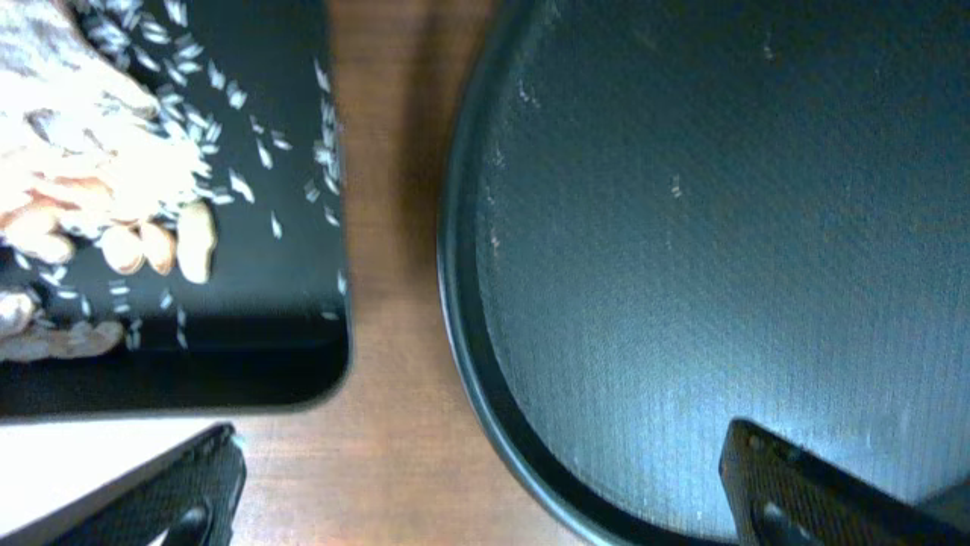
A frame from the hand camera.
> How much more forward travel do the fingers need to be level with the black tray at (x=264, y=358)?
Looking down the gripper's axis, the fingertips are behind the black tray at (x=264, y=358) by 0.099 m.
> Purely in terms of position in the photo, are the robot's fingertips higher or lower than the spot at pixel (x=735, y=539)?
The robot's fingertips are higher in the photo.
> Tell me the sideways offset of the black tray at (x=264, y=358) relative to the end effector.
The arm's lateral step to align the jaws with the black tray at (x=264, y=358) is 0.093 m left.
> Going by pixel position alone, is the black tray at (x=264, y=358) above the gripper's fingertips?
Yes.
